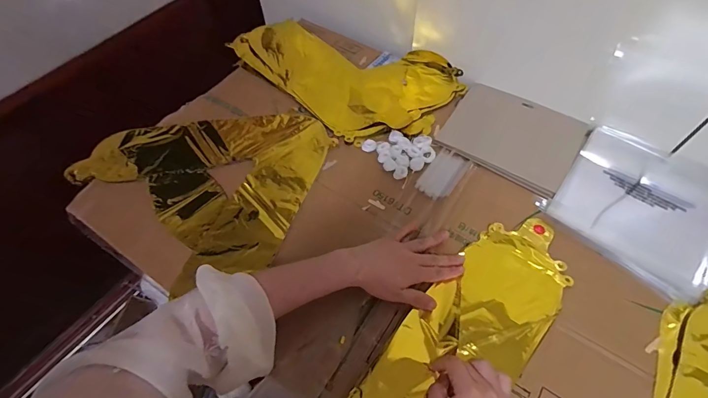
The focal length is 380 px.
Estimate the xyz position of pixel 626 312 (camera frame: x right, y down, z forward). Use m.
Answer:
(0.348, 0.144, 0.480)

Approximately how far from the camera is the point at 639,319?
472 millimetres

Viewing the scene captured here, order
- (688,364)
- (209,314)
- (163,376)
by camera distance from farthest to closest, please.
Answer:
1. (688,364)
2. (209,314)
3. (163,376)

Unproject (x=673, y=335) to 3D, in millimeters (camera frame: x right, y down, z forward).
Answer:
(386, 165, 455)

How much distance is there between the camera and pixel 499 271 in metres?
0.50

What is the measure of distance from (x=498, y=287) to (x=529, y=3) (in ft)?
1.48

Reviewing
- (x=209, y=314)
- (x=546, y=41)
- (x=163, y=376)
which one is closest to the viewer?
(x=163, y=376)

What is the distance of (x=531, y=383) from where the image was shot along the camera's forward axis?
0.43m

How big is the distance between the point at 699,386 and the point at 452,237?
12.36 inches

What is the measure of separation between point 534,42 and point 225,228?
593 millimetres

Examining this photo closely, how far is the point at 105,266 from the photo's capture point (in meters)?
0.59

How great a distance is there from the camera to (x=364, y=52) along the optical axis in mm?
766

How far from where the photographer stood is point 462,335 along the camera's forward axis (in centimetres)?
45.8

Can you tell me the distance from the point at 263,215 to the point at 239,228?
3.9 cm

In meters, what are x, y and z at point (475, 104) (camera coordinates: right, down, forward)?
(0.229, -0.177, 0.705)

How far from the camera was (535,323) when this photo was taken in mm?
458

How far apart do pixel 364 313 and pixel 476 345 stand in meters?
0.14

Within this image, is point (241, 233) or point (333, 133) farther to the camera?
point (333, 133)

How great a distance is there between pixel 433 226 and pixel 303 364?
0.828ft

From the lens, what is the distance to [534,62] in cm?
66.4

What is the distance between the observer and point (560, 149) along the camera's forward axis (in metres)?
0.66
